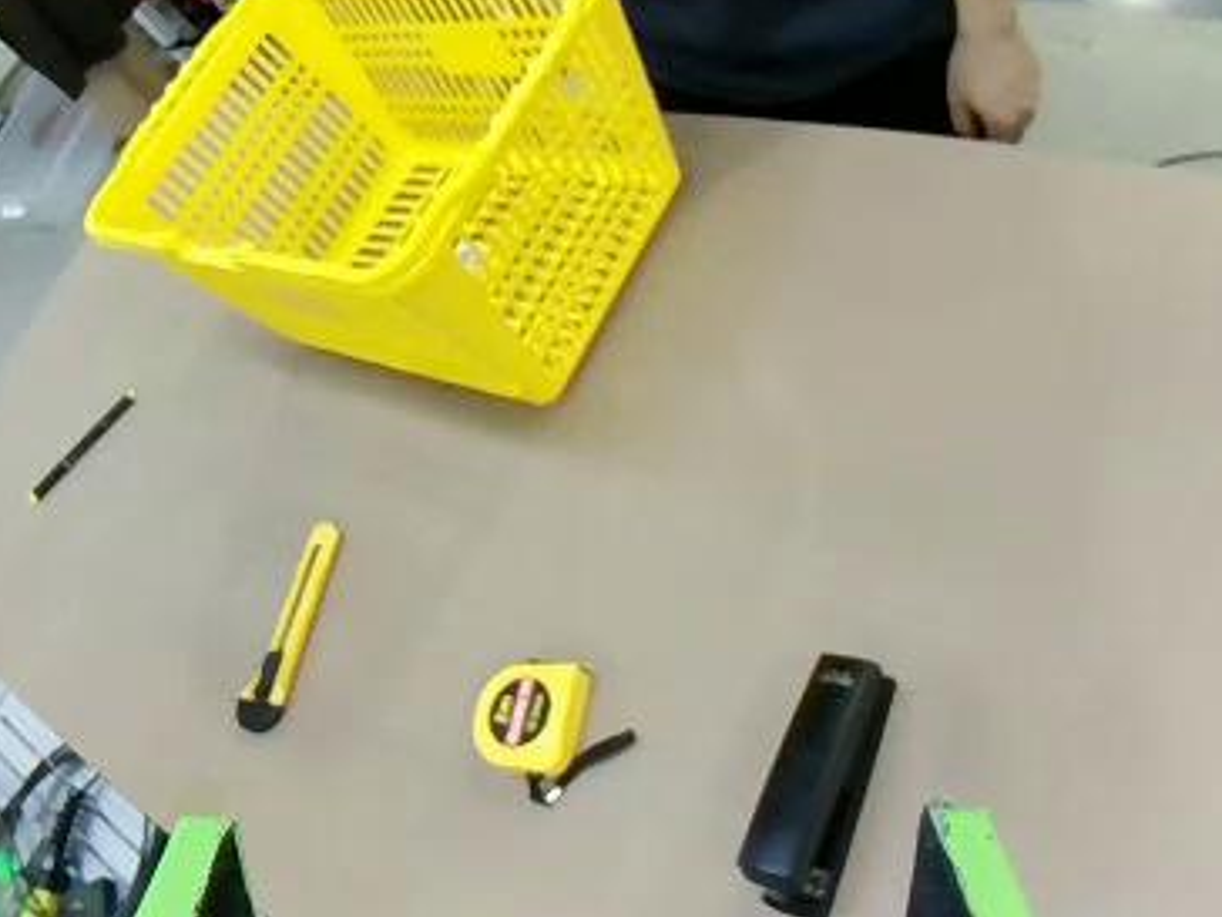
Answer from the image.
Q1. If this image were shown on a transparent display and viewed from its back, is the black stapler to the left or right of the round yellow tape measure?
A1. Left.

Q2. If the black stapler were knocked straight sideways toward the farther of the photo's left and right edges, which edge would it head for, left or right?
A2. Left.

